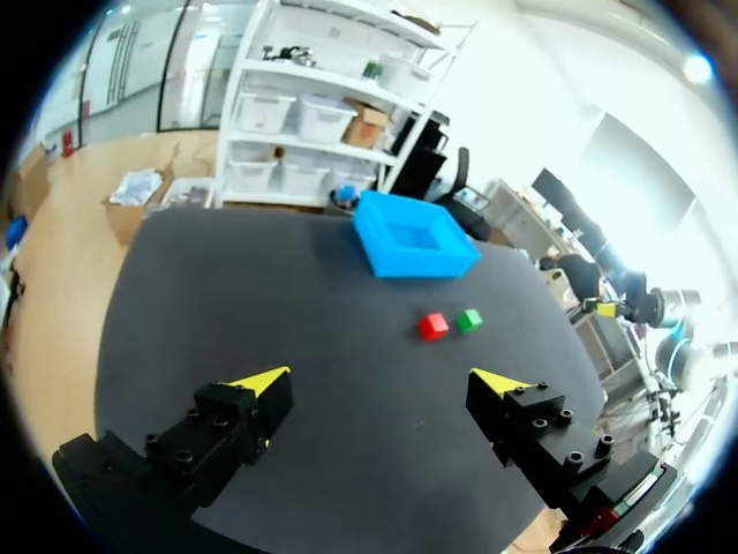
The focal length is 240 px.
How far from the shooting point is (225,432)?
5.1 cm

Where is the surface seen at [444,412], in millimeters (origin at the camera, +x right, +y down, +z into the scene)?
(90, 180, 294)

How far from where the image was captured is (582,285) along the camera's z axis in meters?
1.420

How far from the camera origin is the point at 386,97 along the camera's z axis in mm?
1106

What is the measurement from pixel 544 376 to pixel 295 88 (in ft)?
6.400

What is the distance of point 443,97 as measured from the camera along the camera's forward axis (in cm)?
162.6

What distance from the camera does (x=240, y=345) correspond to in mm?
240

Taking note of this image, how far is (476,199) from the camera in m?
2.096

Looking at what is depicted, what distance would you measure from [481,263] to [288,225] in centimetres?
49.3

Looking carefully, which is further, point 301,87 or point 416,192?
point 416,192

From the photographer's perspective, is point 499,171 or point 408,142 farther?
point 499,171

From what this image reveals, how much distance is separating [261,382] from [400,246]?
1.446 feet

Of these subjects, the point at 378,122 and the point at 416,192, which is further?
the point at 416,192

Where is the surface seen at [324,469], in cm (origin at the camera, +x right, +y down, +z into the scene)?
(-5.7, 19.3, 19.3)

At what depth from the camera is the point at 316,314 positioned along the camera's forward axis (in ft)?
1.042

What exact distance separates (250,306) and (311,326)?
0.278 feet

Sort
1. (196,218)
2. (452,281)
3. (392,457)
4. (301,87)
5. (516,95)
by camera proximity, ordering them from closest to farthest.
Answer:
1. (392,457)
2. (196,218)
3. (452,281)
4. (301,87)
5. (516,95)

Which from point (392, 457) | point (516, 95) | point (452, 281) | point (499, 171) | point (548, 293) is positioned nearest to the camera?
point (392, 457)

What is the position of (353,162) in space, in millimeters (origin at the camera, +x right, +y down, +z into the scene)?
(-193, -887, 1637)

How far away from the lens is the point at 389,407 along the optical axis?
0.271m

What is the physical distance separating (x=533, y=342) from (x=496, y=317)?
0.135 meters

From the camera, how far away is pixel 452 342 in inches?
15.27

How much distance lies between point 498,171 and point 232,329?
300.3 cm
